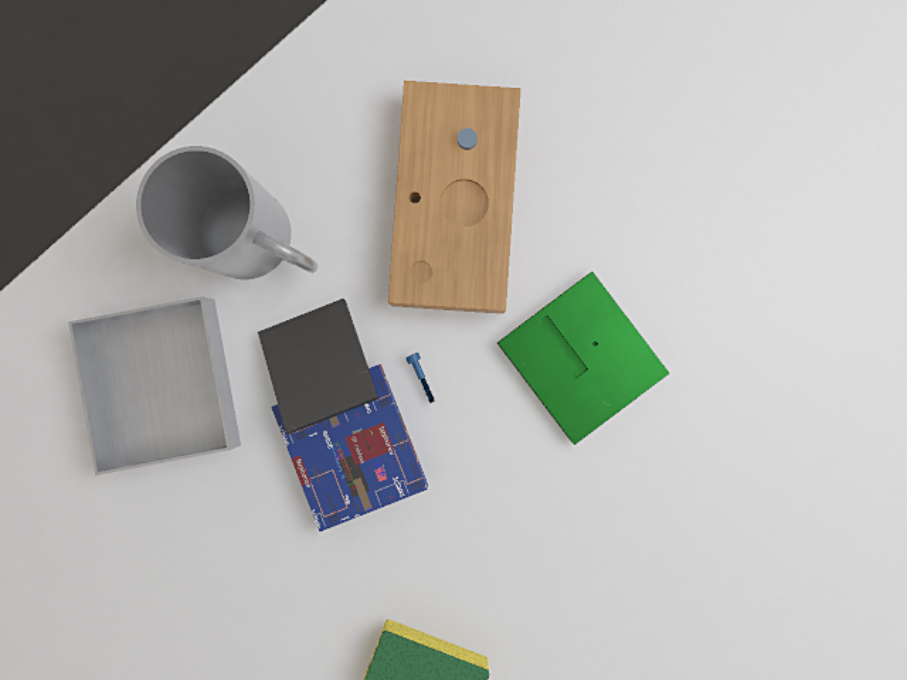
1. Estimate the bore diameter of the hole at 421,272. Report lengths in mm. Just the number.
17
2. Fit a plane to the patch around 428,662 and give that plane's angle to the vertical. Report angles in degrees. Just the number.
90
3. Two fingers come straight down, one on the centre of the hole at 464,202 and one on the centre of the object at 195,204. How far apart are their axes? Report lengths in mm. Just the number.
177
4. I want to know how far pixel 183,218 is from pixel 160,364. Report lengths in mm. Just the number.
120
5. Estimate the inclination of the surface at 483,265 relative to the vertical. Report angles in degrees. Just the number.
90
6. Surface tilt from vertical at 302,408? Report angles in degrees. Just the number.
71
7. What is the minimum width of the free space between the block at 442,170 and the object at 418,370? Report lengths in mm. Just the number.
35
